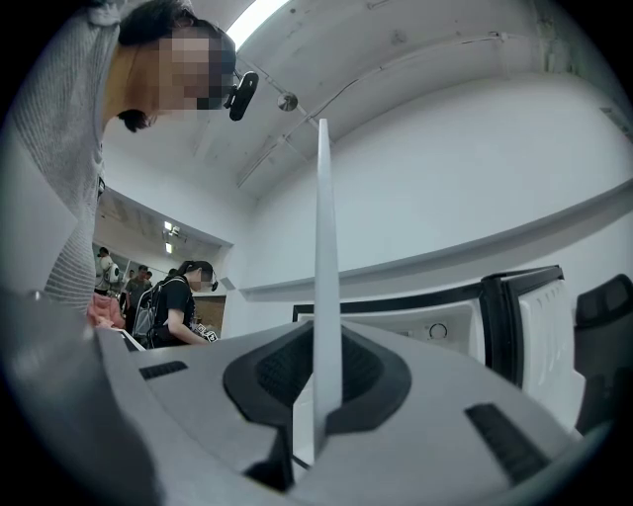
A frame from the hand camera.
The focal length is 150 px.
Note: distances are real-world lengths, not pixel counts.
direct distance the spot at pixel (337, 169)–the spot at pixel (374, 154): 1.3 ft
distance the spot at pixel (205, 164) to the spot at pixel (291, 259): 7.7 ft
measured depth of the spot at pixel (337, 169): 4.4 ft
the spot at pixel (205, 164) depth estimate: 6.3 ft
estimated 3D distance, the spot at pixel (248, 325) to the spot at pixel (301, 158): 7.8 ft
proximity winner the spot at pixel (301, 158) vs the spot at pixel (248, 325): the spot at pixel (248, 325)
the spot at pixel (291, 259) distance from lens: 4.5 ft
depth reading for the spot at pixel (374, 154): 3.6 ft
